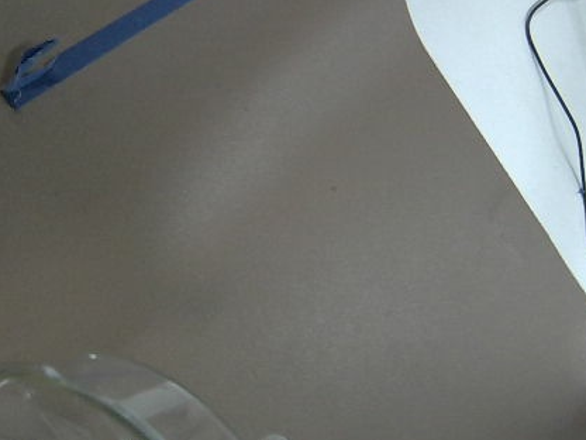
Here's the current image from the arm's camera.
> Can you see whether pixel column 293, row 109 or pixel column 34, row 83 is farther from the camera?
The more distant is pixel column 293, row 109.
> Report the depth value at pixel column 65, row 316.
It's about 0.256 m away.
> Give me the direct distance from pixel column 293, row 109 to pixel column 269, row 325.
I'd say 0.112 m.
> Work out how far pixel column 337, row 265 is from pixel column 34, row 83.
My estimate is 0.167 m.
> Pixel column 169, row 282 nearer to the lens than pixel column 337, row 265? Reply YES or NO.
YES.
